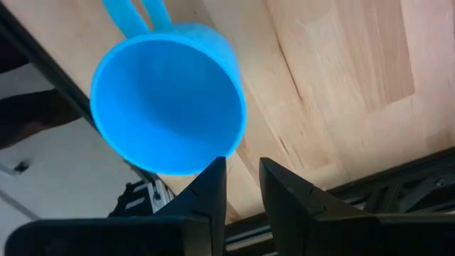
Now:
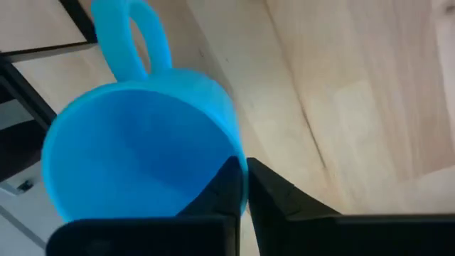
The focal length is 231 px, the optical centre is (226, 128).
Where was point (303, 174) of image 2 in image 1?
[282, 108]
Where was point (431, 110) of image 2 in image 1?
[392, 40]
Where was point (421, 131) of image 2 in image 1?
[384, 61]
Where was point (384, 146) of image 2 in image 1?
[353, 77]
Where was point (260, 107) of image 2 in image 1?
[241, 42]
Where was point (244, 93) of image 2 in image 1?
[225, 29]
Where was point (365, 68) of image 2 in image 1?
out of view
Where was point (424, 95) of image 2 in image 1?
[386, 25]
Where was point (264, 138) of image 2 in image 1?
[246, 73]
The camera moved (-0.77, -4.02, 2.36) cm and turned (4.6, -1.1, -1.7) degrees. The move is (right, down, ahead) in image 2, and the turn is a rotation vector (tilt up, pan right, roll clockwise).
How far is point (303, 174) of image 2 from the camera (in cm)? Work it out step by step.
In image 1: (282, 108)
Lens distortion: small
With the camera's turn undone = (282, 108) rotated by (-4.6, 1.1, 1.7) degrees = (287, 128)
Shift in y = 128 − 174 = -46 px
Pixels from centre = 128 − 128 = 0 px
Depth = (focal length × move down − pixels from centre × move ahead) / shift = (231 × (-4.02) − 0 × 2.36) / (-46) = (-928.62 − 0) / (-46) = -928.62 / (-46) = 20.2 cm
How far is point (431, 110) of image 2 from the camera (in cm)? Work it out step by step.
In image 1: (392, 40)
Lens distortion: small
With the camera's turn undone = (392, 40) rotated by (-4.6, 1.1, 1.7) degrees = (397, 64)
Shift in y = 64 − 110 = -46 px
Pixels from centre = 64 − 128 = -64 px
Depth = (focal length × move down − pixels from centre × move ahead) / shift = (231 × (-4.02) − (-64) × 2.36) / (-46) = (-928.62 − (-151.04)) / (-46) = -777.58 / (-46) = 16.9 cm
